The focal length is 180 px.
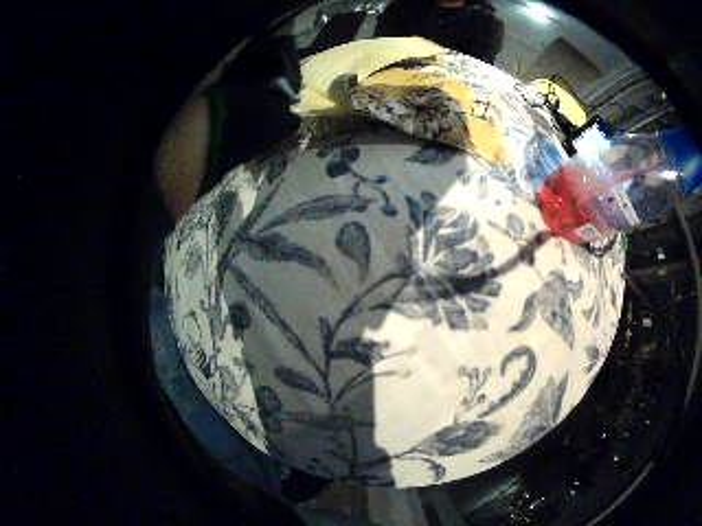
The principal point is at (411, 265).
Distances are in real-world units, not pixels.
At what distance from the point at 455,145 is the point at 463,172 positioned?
3.0 cm

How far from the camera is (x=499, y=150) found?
145 millimetres

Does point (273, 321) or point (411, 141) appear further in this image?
point (411, 141)

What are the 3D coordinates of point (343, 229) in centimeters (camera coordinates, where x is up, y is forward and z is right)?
(2.3, 10.9, -4.4)

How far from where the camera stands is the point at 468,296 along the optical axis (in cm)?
11.1

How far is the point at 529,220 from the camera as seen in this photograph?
0.132m

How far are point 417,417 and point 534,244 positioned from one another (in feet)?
0.514

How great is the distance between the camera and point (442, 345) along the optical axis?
101 millimetres

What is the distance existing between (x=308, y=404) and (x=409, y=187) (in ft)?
0.545

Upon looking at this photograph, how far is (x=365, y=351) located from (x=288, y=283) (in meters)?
0.064

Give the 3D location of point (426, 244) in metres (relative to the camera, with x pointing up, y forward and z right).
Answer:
(0.013, 0.114, 0.010)

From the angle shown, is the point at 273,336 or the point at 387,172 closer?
the point at 273,336

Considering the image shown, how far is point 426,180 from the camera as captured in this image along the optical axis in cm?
12.5

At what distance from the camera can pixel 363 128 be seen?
0.131 meters

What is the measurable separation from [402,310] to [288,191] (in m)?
0.122

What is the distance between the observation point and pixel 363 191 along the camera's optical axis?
0.117m

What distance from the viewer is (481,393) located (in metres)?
0.097

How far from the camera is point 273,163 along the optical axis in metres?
0.112

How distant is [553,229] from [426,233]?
12.6 centimetres

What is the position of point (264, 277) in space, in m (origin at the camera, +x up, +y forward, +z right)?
(-0.008, 0.095, -0.100)

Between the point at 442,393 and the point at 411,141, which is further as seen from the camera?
the point at 411,141
